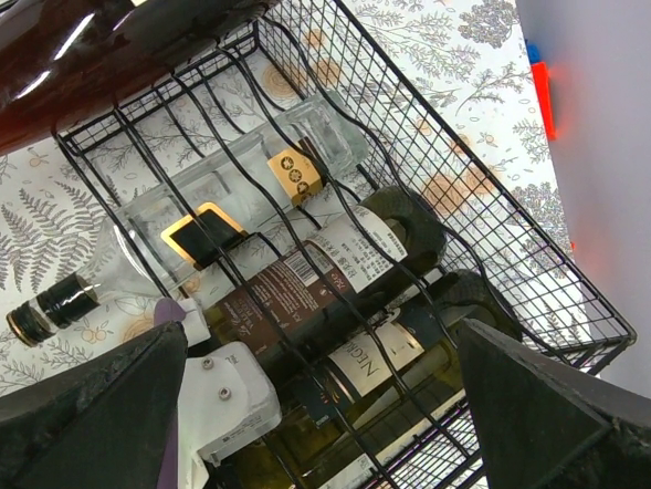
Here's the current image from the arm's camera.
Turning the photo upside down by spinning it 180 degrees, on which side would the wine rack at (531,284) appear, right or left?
left

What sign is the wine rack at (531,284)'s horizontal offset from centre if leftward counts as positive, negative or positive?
negative

